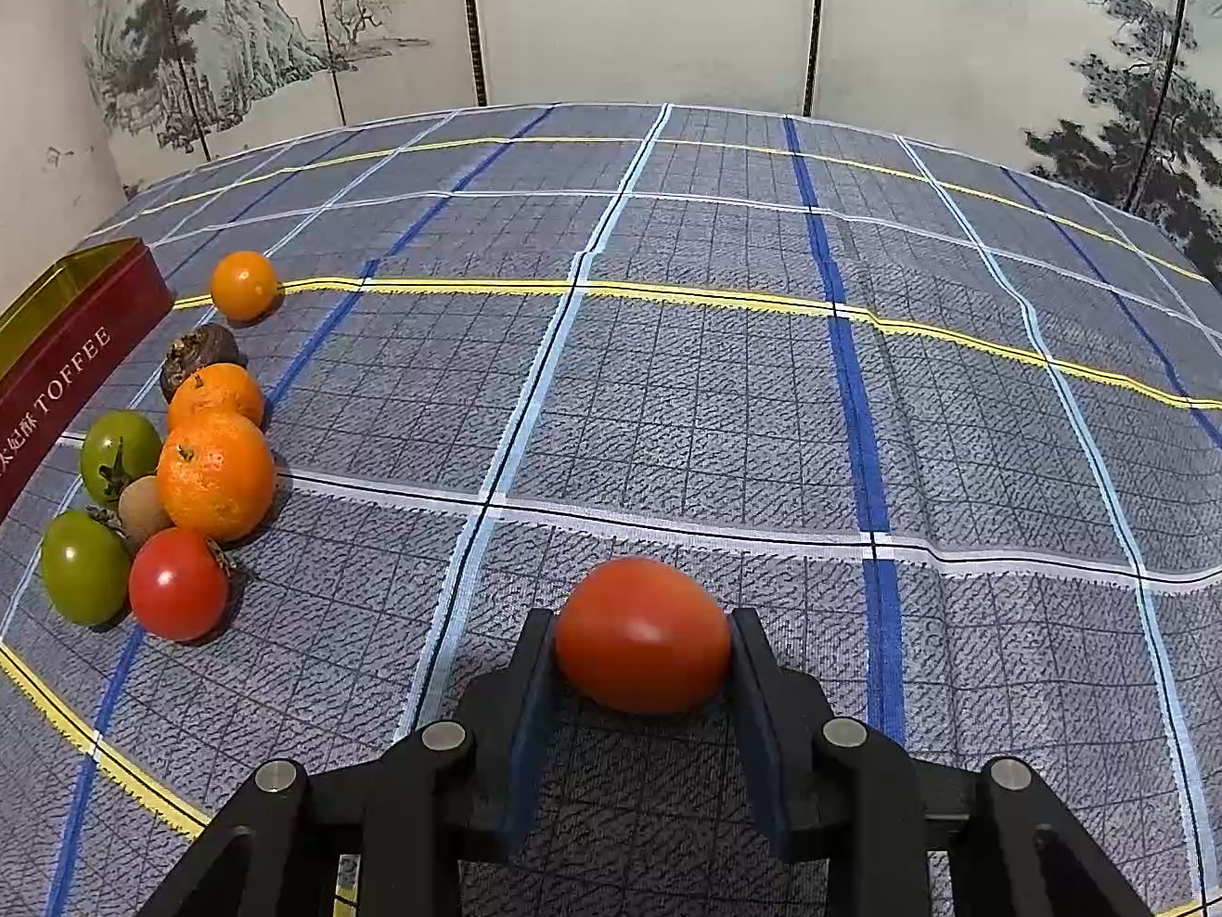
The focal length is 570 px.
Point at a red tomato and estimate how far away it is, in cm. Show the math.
Location: (641, 636)
Opposite edges: (567, 597), (720, 683)
Span in pixels = √((720 - 567)² + (683 - 597)²) = 176 px
Actual span ≈ 3.4 cm
Distance = focal length × actual span / span in pixels = 570 × 3.4 / 176 = 11.0 cm
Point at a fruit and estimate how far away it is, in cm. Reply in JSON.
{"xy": [180, 483], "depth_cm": 12.3}
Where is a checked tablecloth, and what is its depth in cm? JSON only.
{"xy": [737, 408], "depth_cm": 17.6}
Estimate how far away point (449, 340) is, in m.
0.202
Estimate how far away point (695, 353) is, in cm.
19.3
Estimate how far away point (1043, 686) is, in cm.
11.2
